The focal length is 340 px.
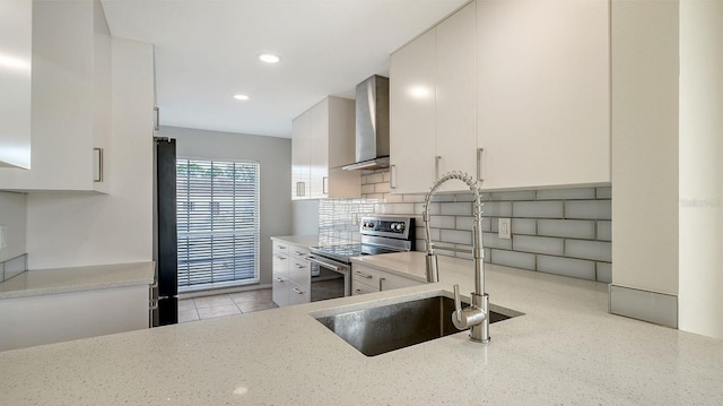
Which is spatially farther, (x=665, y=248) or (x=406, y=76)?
(x=406, y=76)

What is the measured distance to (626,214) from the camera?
1.04 metres

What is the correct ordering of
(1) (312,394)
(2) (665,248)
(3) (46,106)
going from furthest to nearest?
1. (3) (46,106)
2. (2) (665,248)
3. (1) (312,394)

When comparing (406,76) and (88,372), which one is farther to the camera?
(406,76)

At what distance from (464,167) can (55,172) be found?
1.99m

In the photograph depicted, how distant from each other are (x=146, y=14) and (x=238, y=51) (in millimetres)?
554

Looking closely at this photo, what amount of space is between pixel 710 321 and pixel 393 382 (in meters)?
1.03

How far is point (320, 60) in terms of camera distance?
2.40 m

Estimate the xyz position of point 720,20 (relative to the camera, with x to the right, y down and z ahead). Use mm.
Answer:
(1088, -552, 1023)

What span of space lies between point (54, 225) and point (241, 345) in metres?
1.88

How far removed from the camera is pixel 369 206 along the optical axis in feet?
10.7

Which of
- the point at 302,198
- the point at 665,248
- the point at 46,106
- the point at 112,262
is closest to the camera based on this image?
the point at 665,248

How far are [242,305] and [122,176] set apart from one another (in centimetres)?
257

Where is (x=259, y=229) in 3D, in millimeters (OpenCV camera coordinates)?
(-1524, 387, 5027)

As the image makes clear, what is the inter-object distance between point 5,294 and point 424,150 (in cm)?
207

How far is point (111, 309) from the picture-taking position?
5.40 feet

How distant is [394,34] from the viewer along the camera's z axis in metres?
2.03

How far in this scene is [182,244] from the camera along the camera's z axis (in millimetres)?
4527

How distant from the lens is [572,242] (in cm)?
161

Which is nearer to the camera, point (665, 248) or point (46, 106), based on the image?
point (665, 248)

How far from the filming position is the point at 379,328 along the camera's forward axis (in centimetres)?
120

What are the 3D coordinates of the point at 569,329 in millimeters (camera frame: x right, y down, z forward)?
(586, 356, 949)

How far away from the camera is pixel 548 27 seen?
52.8 inches
